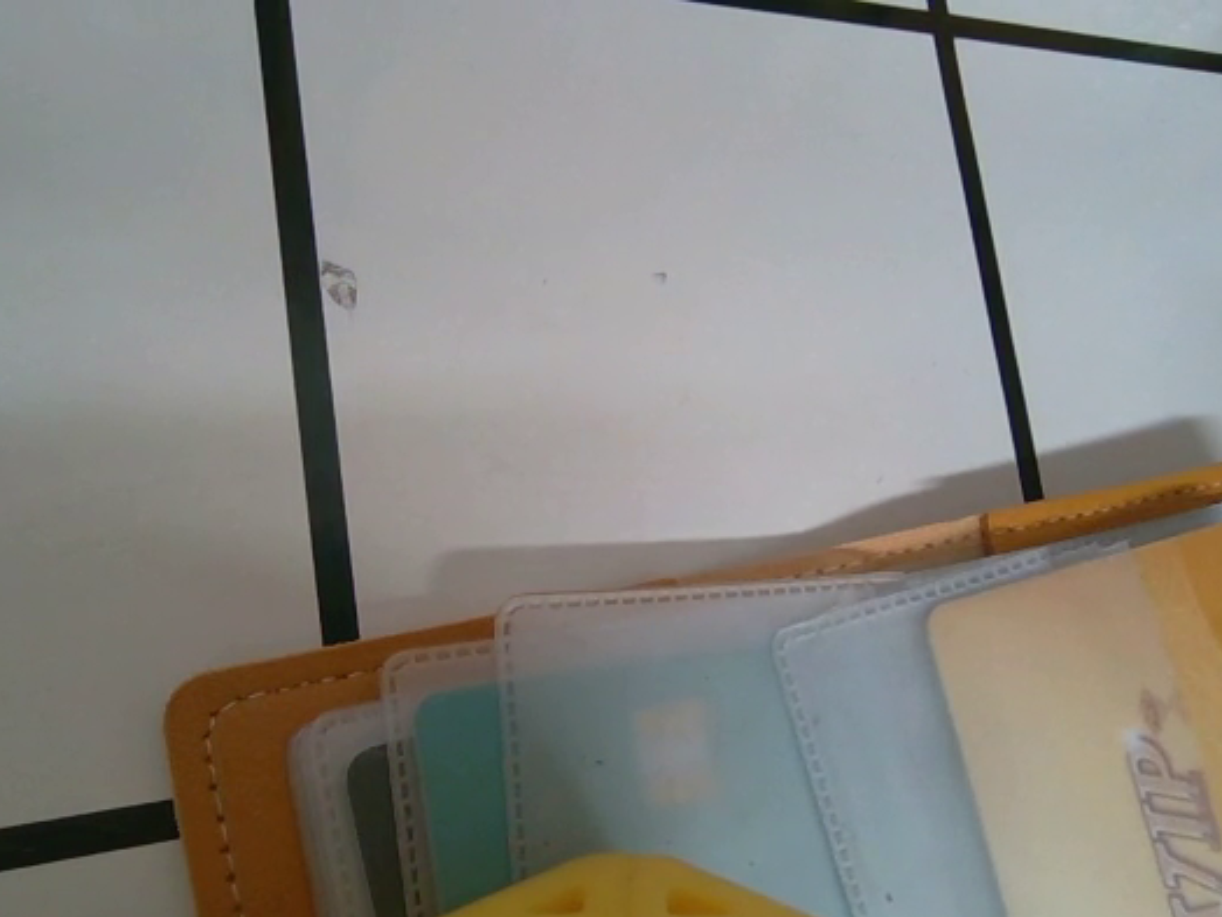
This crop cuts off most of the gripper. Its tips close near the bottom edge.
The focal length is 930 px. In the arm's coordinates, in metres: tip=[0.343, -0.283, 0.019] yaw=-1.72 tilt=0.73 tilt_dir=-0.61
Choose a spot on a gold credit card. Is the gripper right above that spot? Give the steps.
Gold credit card: at (1164, 764)
Going straight down, the gripper lands at: (588, 883)
Gap right in the picture ≈ 0.069 m
Gap up in the picture ≈ 0.012 m
Picture right, in the arm's axes = (cos(yaw), sin(yaw)) = (cos(-1.72), sin(-1.72)) = (-0.149, -0.989)
Picture up, in the arm's axes = (-sin(yaw), cos(yaw)) = (0.989, -0.149)
Move = gap right · picture right + gap up · picture up = 0.069 · (-0.149, -0.989) + 0.012 · (0.989, -0.149) = (0.002, -0.070) m
Target = tip + move = (0.343, -0.283) + (0.002, -0.070) = (0.345, -0.353) m
Distance to move = √(0.002² + (-0.070)²) = 0.070 m
Lined up (within 0.02 m)? 0.070 ≥ 0.02, so no
